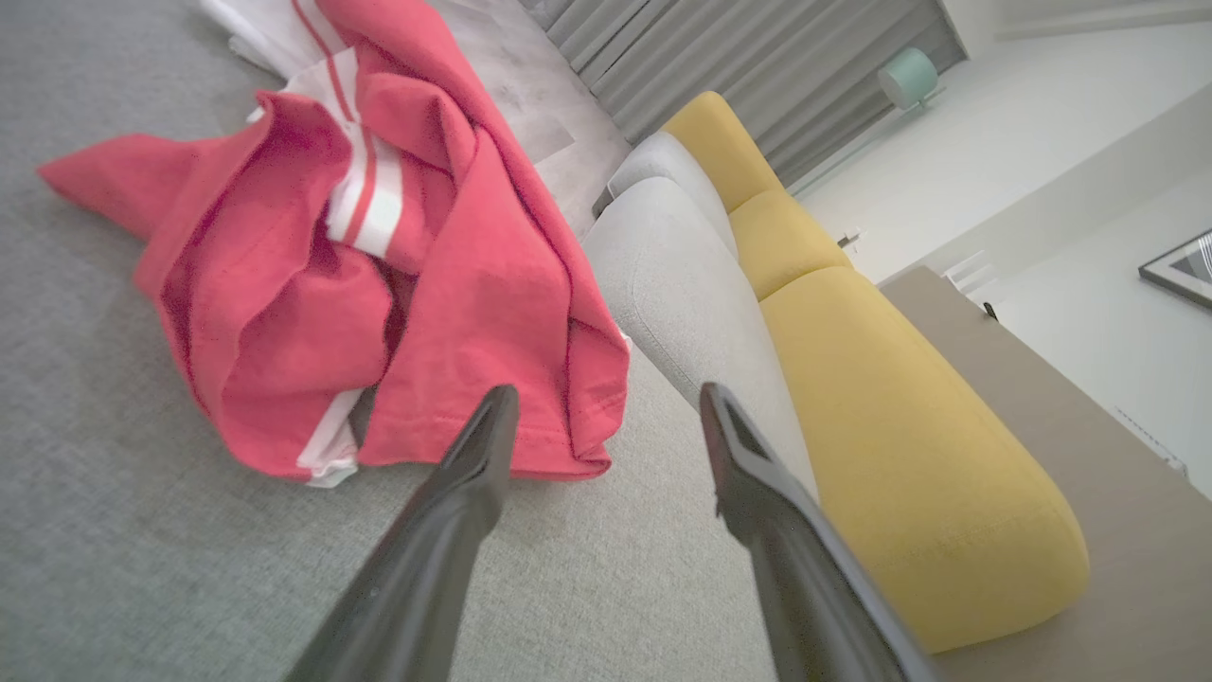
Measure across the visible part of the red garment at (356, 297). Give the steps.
Physical size: about 13.6 cm
Opposite edges: (196, 397), (542, 183)
Size in pixels = sqrt((542 - 196)^2 + (397 - 183)^2) = 407 px
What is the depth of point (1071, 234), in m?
1.604
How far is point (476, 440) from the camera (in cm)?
8.8
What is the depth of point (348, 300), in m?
0.140
